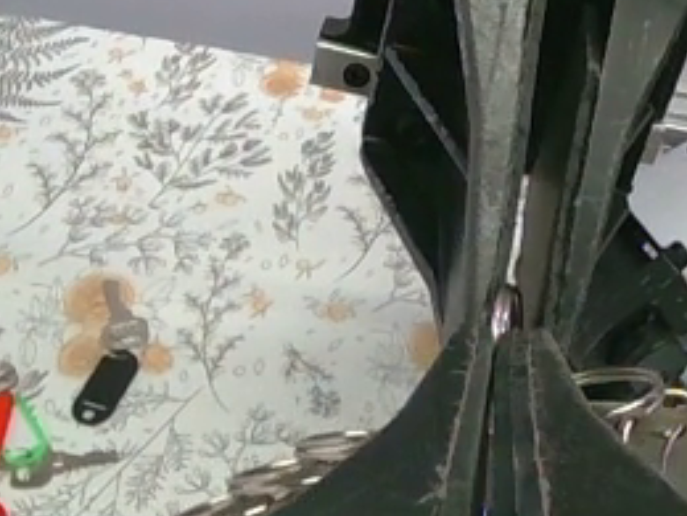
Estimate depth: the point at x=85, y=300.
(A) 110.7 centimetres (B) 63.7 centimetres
(B) 63.7 centimetres
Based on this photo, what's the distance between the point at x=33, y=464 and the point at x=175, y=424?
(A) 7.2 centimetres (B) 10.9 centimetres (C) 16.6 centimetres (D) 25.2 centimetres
(A) 7.2 centimetres
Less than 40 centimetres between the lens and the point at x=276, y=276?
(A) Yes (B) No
(B) No
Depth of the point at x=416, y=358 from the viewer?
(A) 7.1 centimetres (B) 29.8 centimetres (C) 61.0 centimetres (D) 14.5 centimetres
(C) 61.0 centimetres
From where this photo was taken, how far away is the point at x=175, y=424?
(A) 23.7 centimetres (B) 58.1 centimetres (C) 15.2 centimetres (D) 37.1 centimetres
(B) 58.1 centimetres
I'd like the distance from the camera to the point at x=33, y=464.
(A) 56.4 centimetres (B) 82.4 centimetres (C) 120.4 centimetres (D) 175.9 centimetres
(A) 56.4 centimetres
